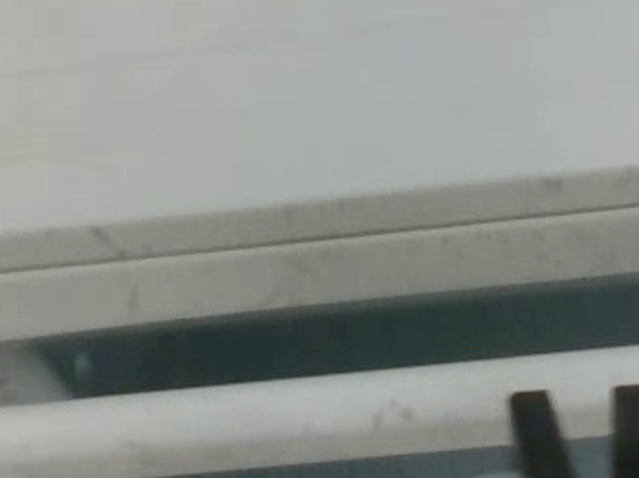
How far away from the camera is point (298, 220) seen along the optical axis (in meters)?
0.288

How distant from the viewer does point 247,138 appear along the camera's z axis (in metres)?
0.297

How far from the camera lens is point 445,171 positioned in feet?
0.919

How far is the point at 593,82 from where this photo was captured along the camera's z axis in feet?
0.938

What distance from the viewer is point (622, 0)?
29.8 centimetres

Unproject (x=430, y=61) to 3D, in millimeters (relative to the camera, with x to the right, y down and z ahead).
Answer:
(28, -45, 299)

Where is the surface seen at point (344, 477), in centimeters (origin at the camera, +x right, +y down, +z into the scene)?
(1.2, 11.3, 55.0)

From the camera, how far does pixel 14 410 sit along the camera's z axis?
11.47 inches

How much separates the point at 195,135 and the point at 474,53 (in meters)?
0.073

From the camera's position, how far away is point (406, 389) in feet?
0.908

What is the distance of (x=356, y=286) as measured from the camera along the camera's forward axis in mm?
309

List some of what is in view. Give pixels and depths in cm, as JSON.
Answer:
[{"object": "white handle bar", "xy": [218, 434], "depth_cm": 28.1}]

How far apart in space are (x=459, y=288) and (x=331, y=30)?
0.075m

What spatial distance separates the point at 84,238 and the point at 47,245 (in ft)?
0.034

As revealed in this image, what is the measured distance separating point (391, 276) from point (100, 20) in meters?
0.106
